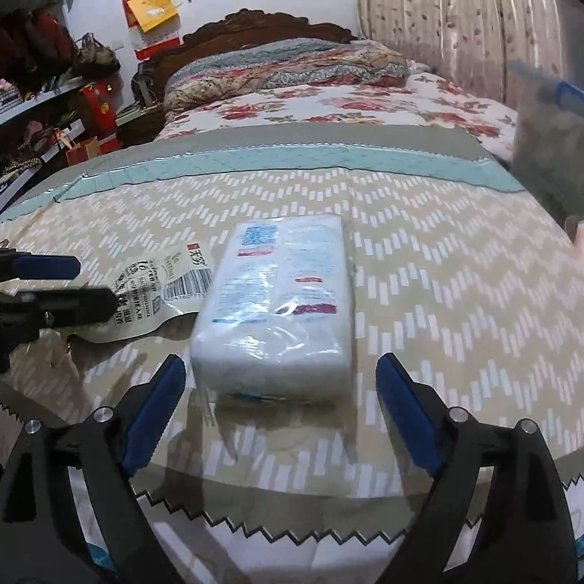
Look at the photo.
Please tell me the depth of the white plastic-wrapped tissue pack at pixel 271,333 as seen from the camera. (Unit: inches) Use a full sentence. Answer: From the viewpoint of this photo, the white plastic-wrapped tissue pack at pixel 271,333 is 3.9 inches away.
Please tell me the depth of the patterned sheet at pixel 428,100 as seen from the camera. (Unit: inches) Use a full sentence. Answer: From the viewpoint of this photo, the patterned sheet at pixel 428,100 is 32.3 inches away.
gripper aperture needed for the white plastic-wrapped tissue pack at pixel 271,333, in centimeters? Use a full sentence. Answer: To grasp the white plastic-wrapped tissue pack at pixel 271,333, the gripper must open about 6.0 centimeters.
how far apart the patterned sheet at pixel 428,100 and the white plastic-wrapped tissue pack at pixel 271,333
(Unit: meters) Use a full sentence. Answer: The 3D distance between the patterned sheet at pixel 428,100 and the white plastic-wrapped tissue pack at pixel 271,333 comes to 1.238 meters.
